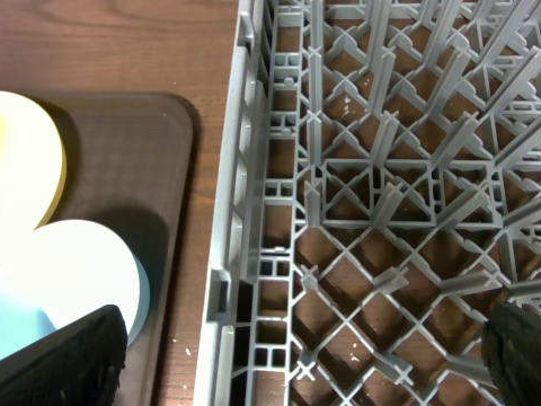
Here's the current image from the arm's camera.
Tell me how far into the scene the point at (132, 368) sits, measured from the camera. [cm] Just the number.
29.9

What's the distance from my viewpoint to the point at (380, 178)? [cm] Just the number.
30.9

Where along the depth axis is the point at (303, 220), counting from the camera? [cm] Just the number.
30.7

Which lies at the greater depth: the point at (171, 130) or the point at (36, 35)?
point at (36, 35)

